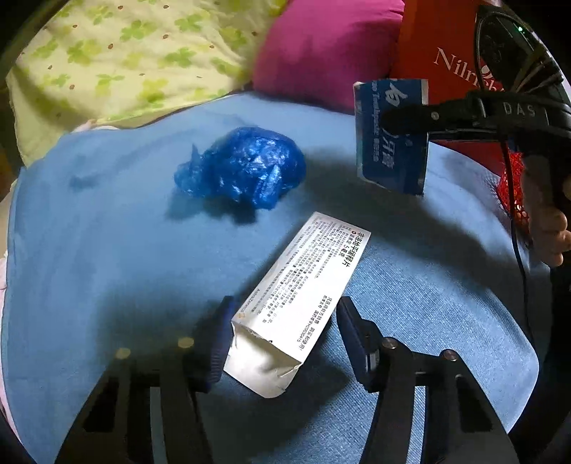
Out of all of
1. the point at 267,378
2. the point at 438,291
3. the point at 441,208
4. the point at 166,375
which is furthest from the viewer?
the point at 441,208

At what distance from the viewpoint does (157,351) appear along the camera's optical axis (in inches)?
4.55

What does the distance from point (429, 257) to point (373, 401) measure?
120 mm

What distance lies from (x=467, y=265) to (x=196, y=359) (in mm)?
214

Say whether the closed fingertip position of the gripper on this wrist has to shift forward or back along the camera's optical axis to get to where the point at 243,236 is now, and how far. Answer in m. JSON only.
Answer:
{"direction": "forward", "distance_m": 0.039}

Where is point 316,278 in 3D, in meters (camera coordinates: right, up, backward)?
(0.016, -0.018, -0.113)

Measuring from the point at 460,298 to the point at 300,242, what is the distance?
0.450ft

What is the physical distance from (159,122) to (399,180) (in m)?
0.488

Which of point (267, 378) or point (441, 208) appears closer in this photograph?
point (267, 378)

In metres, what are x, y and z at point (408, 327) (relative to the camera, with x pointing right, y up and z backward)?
(0.082, -0.055, -0.121)

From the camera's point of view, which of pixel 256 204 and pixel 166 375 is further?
pixel 256 204

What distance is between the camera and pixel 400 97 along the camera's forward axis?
10.6 cm

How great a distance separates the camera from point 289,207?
18.6cm

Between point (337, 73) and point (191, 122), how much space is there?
0.929 feet

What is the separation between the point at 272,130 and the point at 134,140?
27.7cm

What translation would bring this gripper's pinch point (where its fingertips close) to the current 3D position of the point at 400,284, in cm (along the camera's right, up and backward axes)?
(8.3, 0.7, -1.0)

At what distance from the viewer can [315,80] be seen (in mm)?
336

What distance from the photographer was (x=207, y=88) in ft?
1.673

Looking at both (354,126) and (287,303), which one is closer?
(287,303)

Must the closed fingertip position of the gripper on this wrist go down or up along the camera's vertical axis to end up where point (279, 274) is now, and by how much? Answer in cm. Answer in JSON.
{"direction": "up", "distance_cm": 1.9}

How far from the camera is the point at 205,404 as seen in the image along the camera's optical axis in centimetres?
9.7

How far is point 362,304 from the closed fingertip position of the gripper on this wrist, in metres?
0.051

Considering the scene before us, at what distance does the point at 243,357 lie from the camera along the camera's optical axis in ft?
0.316

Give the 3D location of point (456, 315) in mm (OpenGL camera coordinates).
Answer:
(129, -53, -121)

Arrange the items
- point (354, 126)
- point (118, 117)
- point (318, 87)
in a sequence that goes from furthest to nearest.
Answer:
point (118, 117)
point (318, 87)
point (354, 126)

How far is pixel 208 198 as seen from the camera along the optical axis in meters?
0.199

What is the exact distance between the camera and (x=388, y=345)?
0.239 feet
